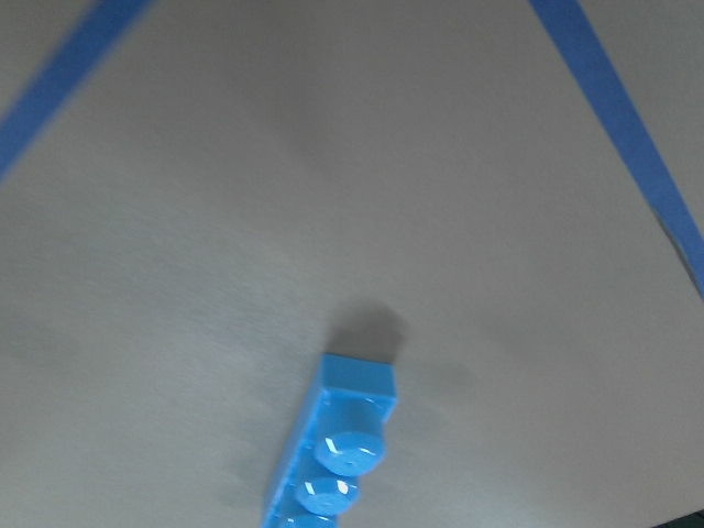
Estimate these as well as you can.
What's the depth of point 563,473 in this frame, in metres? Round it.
That's 0.29 m.
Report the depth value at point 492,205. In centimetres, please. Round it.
It's 18 cm away.
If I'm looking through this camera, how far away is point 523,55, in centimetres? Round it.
15 cm from the camera.
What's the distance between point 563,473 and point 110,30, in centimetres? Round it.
Somewhere around 30 cm.
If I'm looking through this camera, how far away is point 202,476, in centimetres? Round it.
Point 202,476 sits about 27 cm away.
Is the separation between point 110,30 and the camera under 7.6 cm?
Nope
